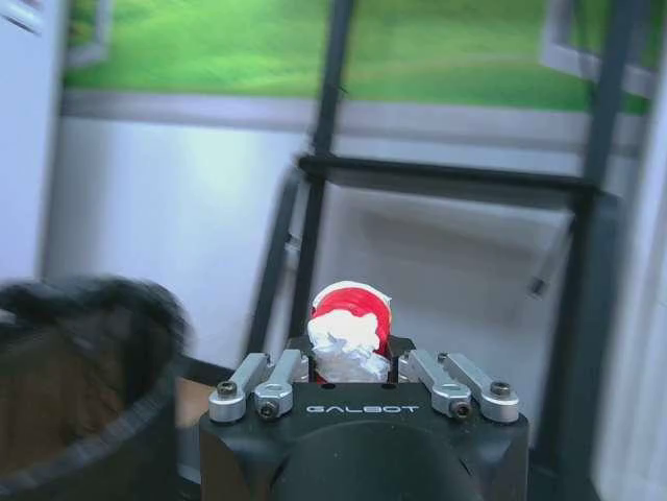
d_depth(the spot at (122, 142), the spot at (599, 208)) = 580 millimeters
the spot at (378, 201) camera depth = 955 millimeters
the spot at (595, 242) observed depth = 583 millimeters
